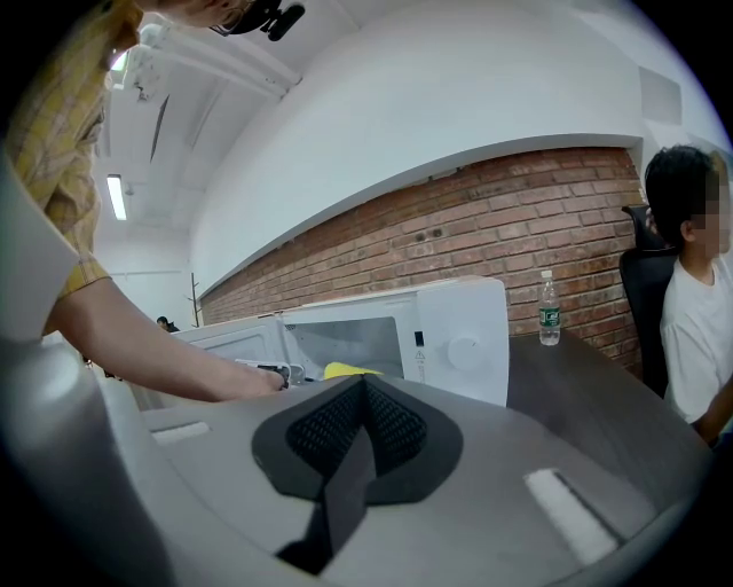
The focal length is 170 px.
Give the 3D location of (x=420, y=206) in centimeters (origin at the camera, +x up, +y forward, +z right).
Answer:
(34.0, 64.6, 21.9)

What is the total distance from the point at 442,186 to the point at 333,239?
57.3cm

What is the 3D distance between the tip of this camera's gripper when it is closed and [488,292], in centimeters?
14.4

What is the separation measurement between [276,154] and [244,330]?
1233mm

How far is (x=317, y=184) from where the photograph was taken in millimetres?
748

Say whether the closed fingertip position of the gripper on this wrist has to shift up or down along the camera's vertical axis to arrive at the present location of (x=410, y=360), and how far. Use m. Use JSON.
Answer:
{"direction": "down", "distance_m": 0.048}

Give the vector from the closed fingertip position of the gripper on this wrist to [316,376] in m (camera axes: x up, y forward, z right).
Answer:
(-0.173, 0.312, -0.125)

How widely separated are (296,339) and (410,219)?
0.61 m

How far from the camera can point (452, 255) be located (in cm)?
60.7

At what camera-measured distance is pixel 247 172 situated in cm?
113.1

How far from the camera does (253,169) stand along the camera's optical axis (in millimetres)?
1075

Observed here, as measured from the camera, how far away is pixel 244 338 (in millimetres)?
302

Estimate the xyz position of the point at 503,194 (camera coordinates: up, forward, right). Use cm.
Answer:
(35.1, 48.6, 49.8)

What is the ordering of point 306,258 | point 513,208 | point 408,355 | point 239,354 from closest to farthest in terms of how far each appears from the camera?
point 408,355 → point 239,354 → point 513,208 → point 306,258

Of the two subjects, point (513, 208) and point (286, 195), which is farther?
point (286, 195)

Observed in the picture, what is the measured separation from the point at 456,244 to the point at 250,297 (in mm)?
1676

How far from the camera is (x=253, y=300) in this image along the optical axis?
1.41 m

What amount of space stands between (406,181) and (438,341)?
65.2cm

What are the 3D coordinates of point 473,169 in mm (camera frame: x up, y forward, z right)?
(467, 522, 410)

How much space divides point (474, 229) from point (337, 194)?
580 mm

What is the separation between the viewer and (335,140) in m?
0.68

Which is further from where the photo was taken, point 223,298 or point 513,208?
point 223,298

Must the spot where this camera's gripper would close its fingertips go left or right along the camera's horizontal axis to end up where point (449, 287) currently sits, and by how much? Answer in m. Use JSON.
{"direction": "right", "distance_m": 0.094}

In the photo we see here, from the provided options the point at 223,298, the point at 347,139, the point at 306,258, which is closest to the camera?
the point at 347,139

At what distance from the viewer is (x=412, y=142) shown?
51.6 cm

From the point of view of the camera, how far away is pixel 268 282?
49.15 inches
